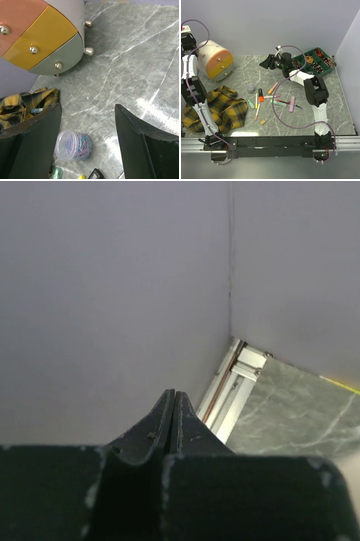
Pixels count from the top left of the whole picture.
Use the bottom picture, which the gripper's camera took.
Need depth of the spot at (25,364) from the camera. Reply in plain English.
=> The z-distance from the camera to the spot at (25,364) is 11.9 centimetres.
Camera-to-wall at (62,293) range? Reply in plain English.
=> Relative to the camera, the wall at (62,293) sits at a depth of 12.2 centimetres.
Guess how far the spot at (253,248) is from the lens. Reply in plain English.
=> The spot at (253,248) lies at roughly 26.5 centimetres from the camera.
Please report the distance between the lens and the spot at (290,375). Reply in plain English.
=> The spot at (290,375) has a depth from the camera of 37.4 centimetres.
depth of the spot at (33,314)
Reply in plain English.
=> The distance from the camera to the spot at (33,314) comes out to 11.4 centimetres.
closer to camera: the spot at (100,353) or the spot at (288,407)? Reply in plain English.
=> Of the two, the spot at (100,353) and the spot at (288,407), the one nearest the camera is the spot at (100,353).
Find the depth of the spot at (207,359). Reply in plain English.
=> From the viewpoint of this photo, the spot at (207,359) is 36.3 centimetres away.
